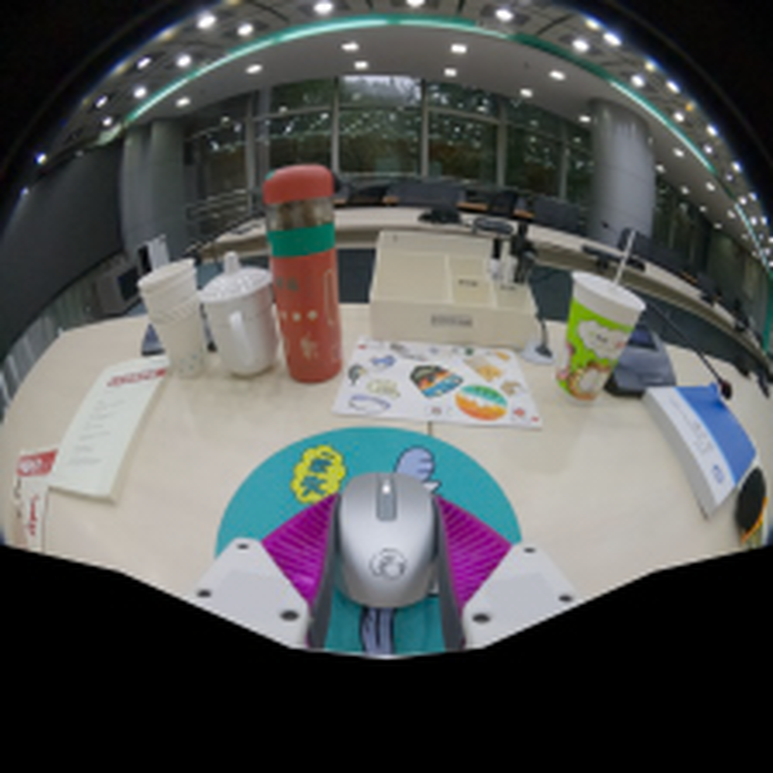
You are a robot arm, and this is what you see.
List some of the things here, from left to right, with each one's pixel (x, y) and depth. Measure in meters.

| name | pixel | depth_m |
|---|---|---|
| white paper cup | [181, 339] | 0.304 |
| white paper cup | [181, 291] | 0.272 |
| white lidded mug | [236, 305] | 0.267 |
| red thermos bottle | [298, 205] | 0.215 |
| teal mouse pad | [319, 467] | 0.235 |
| sticker sheet | [405, 381] | 0.329 |
| beige storage box | [422, 288] | 0.392 |
| green paper cup | [605, 312] | 0.224 |

